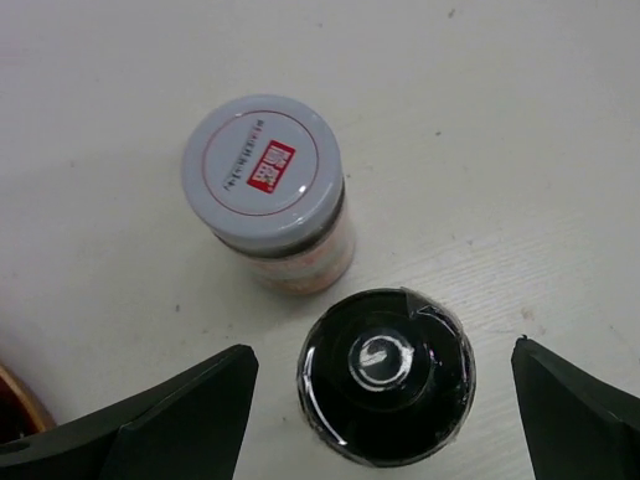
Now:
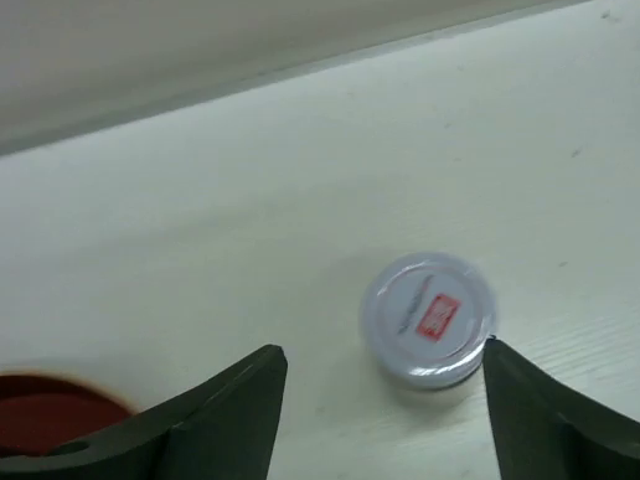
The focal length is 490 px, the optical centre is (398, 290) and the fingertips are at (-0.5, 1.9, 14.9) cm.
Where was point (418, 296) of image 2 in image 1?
[248, 145]
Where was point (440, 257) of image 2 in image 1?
[273, 102]
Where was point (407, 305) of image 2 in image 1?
[235, 156]
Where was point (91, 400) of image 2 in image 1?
out of view
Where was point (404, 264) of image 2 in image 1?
[231, 112]
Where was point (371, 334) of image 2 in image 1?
[194, 195]
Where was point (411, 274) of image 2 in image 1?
[238, 121]
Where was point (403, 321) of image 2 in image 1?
[231, 174]
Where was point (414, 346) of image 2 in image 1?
[244, 201]
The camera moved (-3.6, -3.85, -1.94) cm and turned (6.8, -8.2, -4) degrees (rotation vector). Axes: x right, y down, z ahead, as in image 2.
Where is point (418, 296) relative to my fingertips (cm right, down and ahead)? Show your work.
Match in image 1: (248, 145)
Lens distortion: small
With the camera's turn undone = (248, 145) rotated by (-6.8, 8.2, 4) degrees = (333, 203)
Parallax in y = 203 - 296 = -93 px
Pixels from centre = 203 - 290 = -87 px
Depth = (focal length * move down - pixels from centre * move ahead) / parallax = (490 * (-3.85) - (-87) * (-1.94)) / (-93) = (-1886.5 - 168.78) / (-93) = -2055.28 / (-93) = 22.1 cm
Right of the camera = (x - centre x) * depth / focal length = (418 - 398) * 22.1 / 490 = 0.9 cm
Down from the camera = (y - centre y) * depth / focal length = (296 - 290) * 22.1 / 490 = 0.3 cm
Offset = (right, down, depth) - fingertips = (0.9, 0.3, 22.1) - (-0.5, 1.9, 14.9) = (1.4, -1.6, 7.2) cm
Is that point where the fingertips would close? no
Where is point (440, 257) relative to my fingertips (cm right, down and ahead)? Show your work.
Match in image 1: (273, 102)
Lens distortion: small
With the camera's turn undone = (273, 102) rotated by (-6.8, 8.2, 4) degrees = (359, 164)
Parallax in y = 164 - 257 = -93 px
Pixels from centre = 164 - 290 = -126 px
Depth = (focal length * move down - pixels from centre * move ahead) / parallax = (490 * (-3.85) - (-126) * (-1.94)) / (-93) = (-1886.5 - 244.44) / (-93) = -2130.94 / (-93) = 22.9 cm
Right of the camera = (x - centre x) * depth / focal length = (440 - 398) * 22.9 / 490 = 2.0 cm
Down from the camera = (y - centre y) * depth / focal length = (257 - 290) * 22.9 / 490 = -1.5 cm
Offset = (right, down, depth) - fingertips = (2.0, -1.5, 22.9) - (-0.5, 1.9, 14.9) = (2.5, -3.4, 8.0) cm
Is that point where the fingertips would close? no
